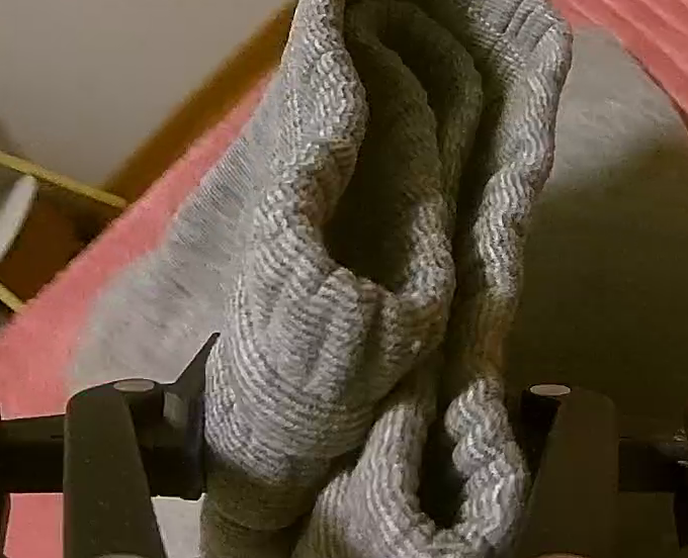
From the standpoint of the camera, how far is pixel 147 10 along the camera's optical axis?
180.0 centimetres

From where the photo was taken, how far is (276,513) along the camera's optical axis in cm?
10.4

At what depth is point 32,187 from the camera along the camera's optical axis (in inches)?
75.43

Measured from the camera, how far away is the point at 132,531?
0.068 meters

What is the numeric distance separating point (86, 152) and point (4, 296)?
501 mm

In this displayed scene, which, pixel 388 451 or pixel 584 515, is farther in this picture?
pixel 388 451

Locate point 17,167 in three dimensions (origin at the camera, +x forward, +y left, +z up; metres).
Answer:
(1.944, 0.904, 0.291)

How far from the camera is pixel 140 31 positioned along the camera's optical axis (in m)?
1.835

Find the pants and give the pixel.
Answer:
(412, 147)

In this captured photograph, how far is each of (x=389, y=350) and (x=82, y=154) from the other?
212.4 centimetres

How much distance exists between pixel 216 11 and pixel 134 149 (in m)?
0.474

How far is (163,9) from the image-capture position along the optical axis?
5.923ft

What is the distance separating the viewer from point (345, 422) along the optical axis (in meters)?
0.095

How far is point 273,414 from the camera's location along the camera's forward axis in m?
0.096

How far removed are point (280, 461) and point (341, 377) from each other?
16mm

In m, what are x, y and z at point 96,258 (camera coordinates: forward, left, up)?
(0.626, 0.212, 0.015)
